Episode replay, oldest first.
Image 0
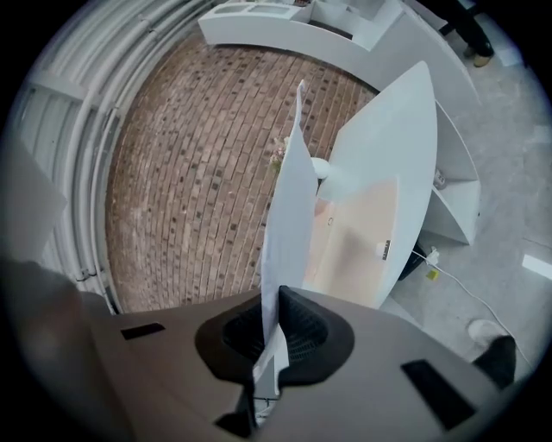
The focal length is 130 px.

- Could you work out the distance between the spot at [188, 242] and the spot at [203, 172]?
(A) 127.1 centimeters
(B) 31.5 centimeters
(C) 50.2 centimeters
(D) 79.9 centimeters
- (C) 50.2 centimeters
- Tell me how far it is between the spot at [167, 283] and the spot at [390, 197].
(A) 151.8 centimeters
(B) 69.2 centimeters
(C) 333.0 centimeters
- (A) 151.8 centimeters
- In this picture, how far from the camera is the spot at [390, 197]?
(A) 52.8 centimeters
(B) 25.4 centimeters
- (B) 25.4 centimeters
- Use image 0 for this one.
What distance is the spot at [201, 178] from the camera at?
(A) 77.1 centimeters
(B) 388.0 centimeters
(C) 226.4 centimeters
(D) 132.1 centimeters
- (A) 77.1 centimeters
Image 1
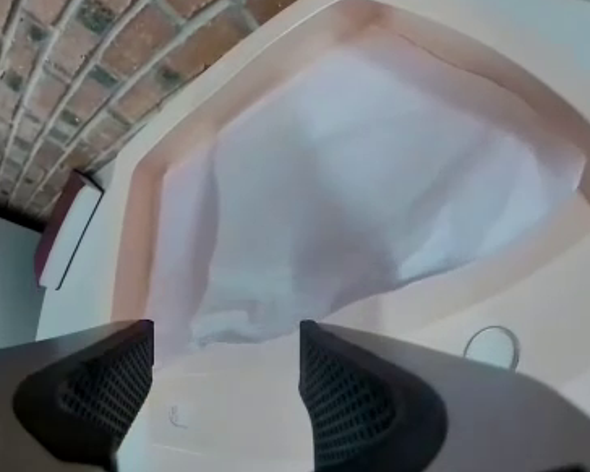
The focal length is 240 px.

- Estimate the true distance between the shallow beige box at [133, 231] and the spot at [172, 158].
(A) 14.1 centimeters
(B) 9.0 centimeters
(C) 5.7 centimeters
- (B) 9.0 centimeters
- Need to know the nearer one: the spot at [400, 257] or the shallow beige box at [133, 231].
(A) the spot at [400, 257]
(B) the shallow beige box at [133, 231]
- (A) the spot at [400, 257]
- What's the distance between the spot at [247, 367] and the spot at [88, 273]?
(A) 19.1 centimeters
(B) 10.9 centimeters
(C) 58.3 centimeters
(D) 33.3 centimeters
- (D) 33.3 centimeters
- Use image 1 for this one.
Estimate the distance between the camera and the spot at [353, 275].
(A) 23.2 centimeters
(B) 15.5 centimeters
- (B) 15.5 centimeters
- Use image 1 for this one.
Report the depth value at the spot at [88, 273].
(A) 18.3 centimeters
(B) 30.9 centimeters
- (B) 30.9 centimeters
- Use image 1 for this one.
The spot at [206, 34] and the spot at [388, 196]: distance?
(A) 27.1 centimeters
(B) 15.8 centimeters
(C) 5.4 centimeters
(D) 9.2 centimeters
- (A) 27.1 centimeters
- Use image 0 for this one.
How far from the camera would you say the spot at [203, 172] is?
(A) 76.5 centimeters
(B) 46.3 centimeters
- (A) 76.5 centimeters
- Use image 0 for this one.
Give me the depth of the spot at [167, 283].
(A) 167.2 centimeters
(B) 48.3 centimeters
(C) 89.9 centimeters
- (C) 89.9 centimeters
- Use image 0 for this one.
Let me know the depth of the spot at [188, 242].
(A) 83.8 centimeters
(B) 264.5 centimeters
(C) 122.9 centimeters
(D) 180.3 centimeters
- (A) 83.8 centimeters
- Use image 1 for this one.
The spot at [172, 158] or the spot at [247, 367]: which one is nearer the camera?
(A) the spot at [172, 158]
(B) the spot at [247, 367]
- (B) the spot at [247, 367]
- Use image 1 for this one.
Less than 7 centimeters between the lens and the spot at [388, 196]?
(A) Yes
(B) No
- (B) No
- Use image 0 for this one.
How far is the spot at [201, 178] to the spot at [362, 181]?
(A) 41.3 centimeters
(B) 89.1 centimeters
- (B) 89.1 centimeters
